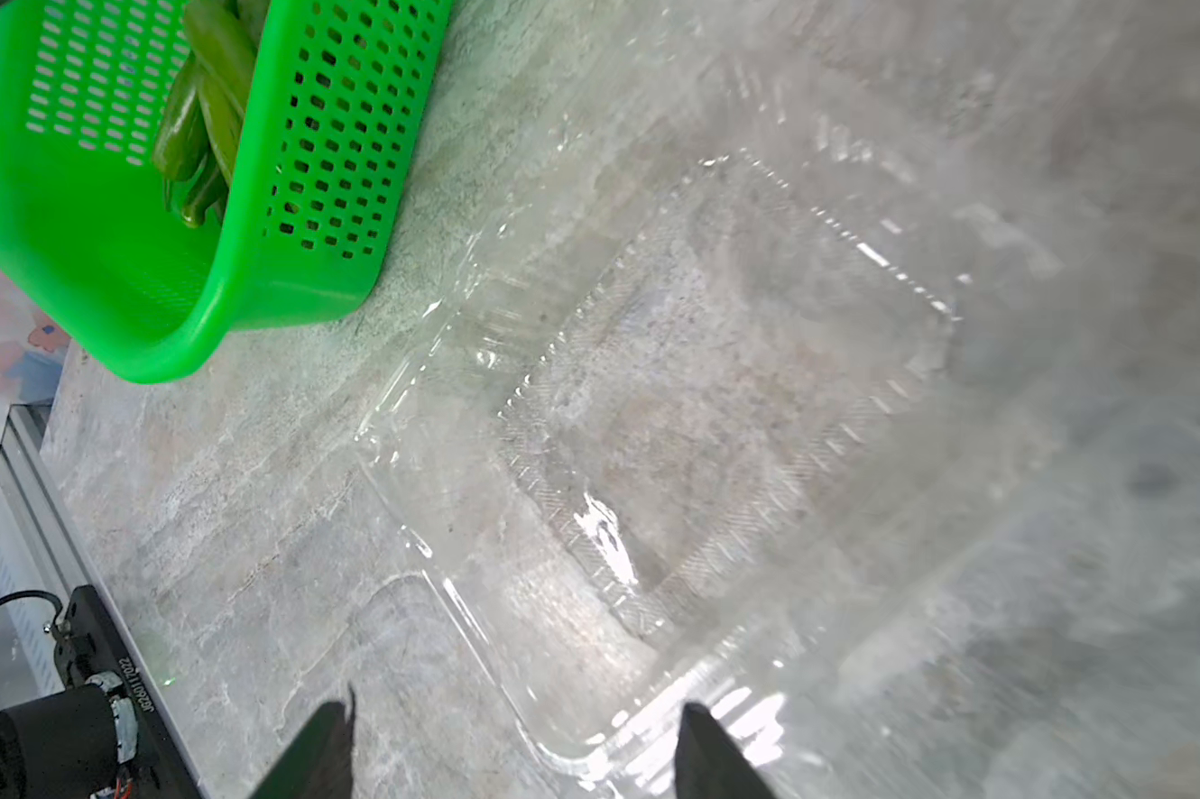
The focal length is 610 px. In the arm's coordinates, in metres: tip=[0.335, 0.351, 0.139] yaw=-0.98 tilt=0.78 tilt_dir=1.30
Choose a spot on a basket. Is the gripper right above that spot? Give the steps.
Basket: pixel (332, 83)
Where the gripper would land: (731, 592)
Gap right in the image ≈ -0.121 m
Gap up in the image ≈ 0.166 m
Image right, in the arm's axes = (cos(yaw), sin(yaw)) = (cos(-0.98), sin(-0.98)) = (0.557, -0.830)
Image up, in the arm's axes = (-sin(yaw), cos(yaw)) = (0.830, 0.557)
Move = gap right × image right + gap up × image up = -0.121 × (0.557, -0.830) + 0.166 × (0.830, 0.557) = (0.070, 0.193) m
Target = tip + move = (0.335, 0.351) + (0.070, 0.193) = (0.405, 0.544) m
Length of the move = √(0.070² + 0.193²) = 0.205 m
Lined up (within 0.02 m)? 0.205 ≥ 0.02, so no
